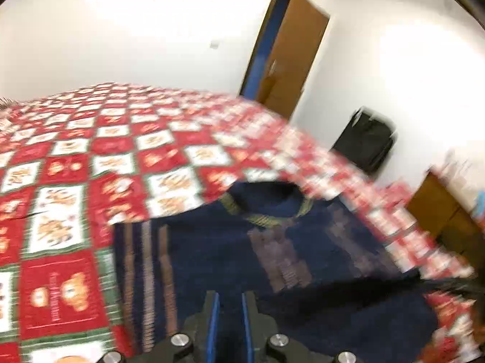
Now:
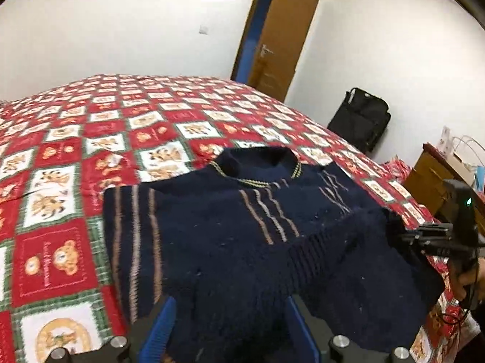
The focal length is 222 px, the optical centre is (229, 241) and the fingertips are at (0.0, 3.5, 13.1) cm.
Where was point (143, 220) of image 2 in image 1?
[155, 262]
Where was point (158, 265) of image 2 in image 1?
[171, 312]
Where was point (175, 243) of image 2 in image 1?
[187, 288]
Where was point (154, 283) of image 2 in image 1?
[167, 333]
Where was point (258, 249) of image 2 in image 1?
[265, 298]
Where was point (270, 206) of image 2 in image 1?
[277, 249]
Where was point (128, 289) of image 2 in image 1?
[141, 336]
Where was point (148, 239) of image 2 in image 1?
[160, 284]
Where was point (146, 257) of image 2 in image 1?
[159, 304]
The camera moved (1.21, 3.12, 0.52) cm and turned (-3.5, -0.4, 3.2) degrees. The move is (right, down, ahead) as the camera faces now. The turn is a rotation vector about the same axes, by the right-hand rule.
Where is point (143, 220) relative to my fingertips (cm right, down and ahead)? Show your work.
In image 1: (155, 262)
Lens distortion: too large to triangulate
Depth ≈ 19.6 cm
Right of the camera ≈ -8.0 cm
Down from the camera ≈ -2.0 cm
From the fingertips = (right, down, depth) − fingertips = (-8.0, -2.0, 19.6) − (0.0, 3.5, 13.1) = (-8.0, -5.5, 6.5) cm
Would the fingertips close on that exact spot? no
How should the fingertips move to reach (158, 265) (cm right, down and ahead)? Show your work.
In image 1: (171, 312)
Lens distortion: too large to triangulate
Depth ≈ 16.3 cm
Right of the camera ≈ -5.4 cm
Down from the camera ≈ 1.8 cm
From the fingertips = (right, down, depth) − fingertips = (-5.4, 1.8, 16.3) − (0.0, 3.5, 13.1) = (-5.4, -1.7, 3.2) cm
Would the fingertips close on that exact spot? no
